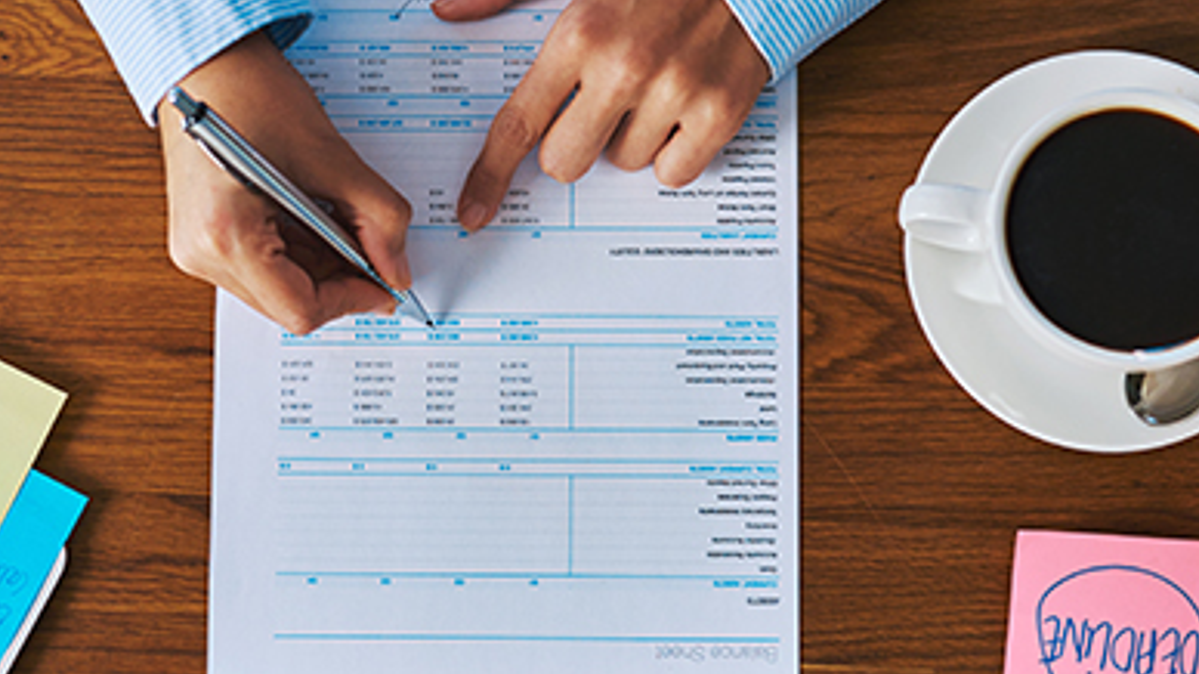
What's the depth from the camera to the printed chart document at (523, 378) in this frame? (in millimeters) 626 millimeters
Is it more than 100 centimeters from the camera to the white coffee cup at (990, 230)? no
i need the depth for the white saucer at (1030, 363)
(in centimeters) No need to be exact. 60 centimeters
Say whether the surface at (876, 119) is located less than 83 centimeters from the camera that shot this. yes
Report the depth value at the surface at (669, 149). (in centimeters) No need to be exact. 62 centimeters
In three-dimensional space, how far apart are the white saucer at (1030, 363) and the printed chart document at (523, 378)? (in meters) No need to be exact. 0.18 meters
